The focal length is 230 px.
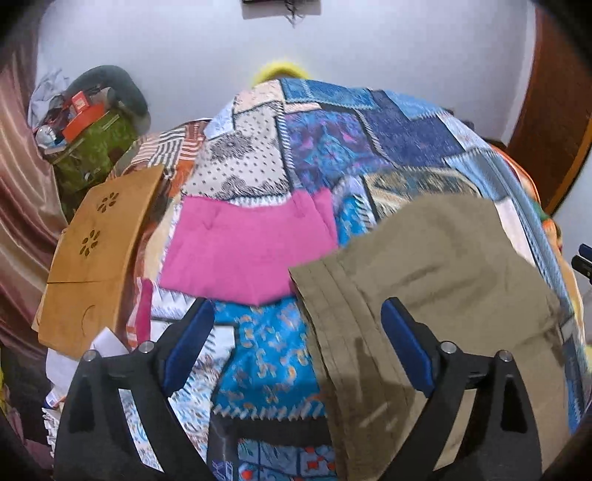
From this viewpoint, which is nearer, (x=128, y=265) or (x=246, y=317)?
(x=246, y=317)

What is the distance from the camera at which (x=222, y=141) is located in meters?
0.45

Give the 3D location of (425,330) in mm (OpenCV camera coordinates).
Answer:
(52, 38, 77)

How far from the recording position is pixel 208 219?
34.2 centimetres

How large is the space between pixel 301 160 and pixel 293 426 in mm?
435

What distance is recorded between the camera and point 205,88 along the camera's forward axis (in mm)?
1034

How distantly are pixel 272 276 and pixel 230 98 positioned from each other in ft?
4.16

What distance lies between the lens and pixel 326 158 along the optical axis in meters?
0.43

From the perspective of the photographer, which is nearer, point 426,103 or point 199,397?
point 199,397

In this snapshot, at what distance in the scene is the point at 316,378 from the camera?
17.1 cm

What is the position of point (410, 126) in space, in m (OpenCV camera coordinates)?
(0.273, -0.269, 0.451)

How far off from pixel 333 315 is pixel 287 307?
3.15 inches

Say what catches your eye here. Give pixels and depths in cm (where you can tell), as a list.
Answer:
- cluttered green bag (93, 148)
- patchwork bedspread (326, 148): 43.6 cm
- brown perforated board (93, 252)
- folded pink garment (248, 248): 31.5 cm

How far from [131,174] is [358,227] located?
63.1 cm

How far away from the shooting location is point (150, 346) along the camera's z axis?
0.213 feet

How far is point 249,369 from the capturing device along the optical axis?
215 millimetres

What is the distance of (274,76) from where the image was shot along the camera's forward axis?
105.4 centimetres
